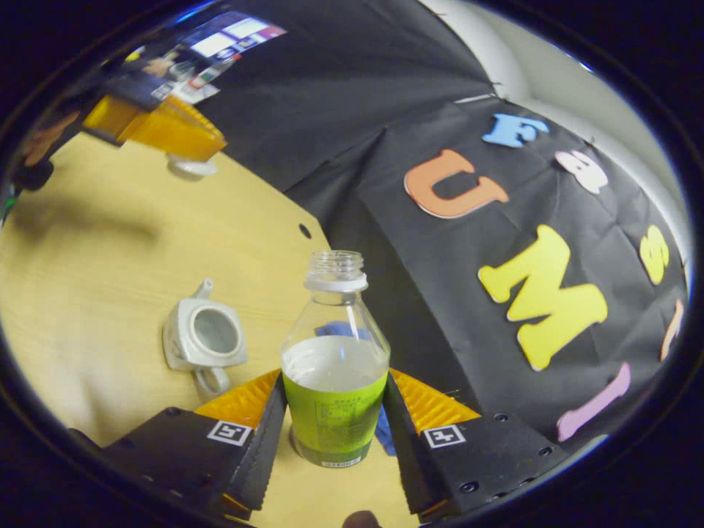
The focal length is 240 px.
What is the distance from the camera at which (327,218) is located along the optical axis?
935 mm

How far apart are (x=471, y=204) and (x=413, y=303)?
0.409m

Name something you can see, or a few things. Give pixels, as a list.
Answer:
- desk [89,292]
- teapot lid [192,169]

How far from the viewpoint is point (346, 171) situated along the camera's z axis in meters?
1.032

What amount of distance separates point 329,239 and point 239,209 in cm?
42.1

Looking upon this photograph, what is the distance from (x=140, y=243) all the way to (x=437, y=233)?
28.32 inches

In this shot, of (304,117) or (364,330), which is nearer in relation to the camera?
(364,330)

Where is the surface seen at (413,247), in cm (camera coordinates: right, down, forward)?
(18.9, -5.7, 69.7)

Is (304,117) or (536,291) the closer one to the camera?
(536,291)

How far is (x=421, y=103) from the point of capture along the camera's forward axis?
3.112ft

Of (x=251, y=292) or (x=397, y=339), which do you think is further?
(x=397, y=339)

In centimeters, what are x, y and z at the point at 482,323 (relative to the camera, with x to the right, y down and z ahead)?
(33.3, 16.9, 51.5)

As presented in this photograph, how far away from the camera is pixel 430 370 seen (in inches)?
20.60

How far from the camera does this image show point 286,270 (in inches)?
20.13

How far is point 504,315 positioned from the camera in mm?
495

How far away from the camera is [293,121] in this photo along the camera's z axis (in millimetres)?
847

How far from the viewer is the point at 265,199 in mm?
683

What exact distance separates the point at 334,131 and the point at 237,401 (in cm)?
119.7
